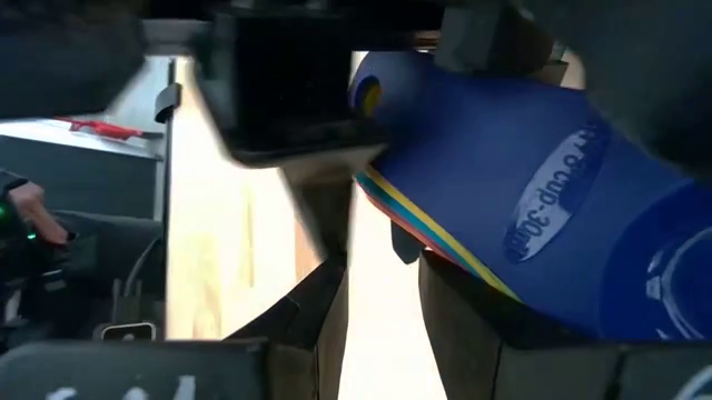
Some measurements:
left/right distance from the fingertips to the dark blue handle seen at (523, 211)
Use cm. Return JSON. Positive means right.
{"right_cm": 2.4}
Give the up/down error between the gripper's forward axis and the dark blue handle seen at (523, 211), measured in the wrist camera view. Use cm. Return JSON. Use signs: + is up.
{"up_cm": 2.8}
